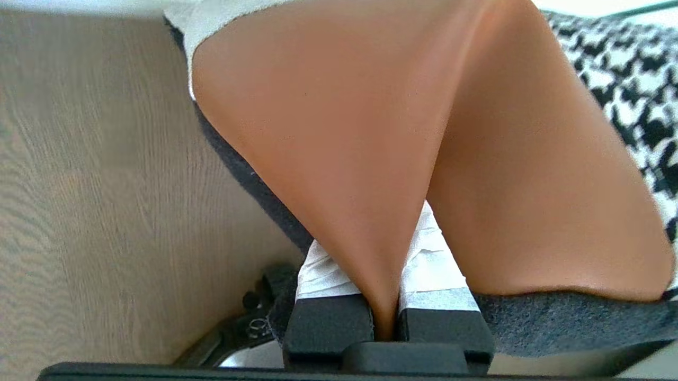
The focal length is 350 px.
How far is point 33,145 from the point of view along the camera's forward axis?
49.3 centimetres

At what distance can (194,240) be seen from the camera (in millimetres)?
621

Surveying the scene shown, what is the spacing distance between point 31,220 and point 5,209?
3.3cm

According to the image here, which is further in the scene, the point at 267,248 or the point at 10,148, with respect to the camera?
the point at 267,248

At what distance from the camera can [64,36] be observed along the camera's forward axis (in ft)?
1.589

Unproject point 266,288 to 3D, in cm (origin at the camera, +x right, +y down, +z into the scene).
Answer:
(-14.8, 18.8, 68.2)

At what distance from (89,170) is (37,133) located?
0.262 feet

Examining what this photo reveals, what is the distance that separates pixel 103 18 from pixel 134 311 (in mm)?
465

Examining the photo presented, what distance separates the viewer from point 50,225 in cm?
51.9

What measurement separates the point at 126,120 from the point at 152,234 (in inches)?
7.60

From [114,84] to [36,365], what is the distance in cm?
46.5

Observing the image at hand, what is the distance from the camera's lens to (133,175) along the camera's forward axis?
558 millimetres

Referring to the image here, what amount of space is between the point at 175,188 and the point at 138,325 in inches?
9.96

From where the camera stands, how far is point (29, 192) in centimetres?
50.1

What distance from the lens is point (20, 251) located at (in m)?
0.508

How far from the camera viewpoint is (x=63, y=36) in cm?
48.4

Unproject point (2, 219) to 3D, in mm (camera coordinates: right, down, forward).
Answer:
(-489, 37, 492)

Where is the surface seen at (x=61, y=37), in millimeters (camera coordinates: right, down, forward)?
(-396, -222, 483)

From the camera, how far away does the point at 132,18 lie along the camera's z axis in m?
0.468
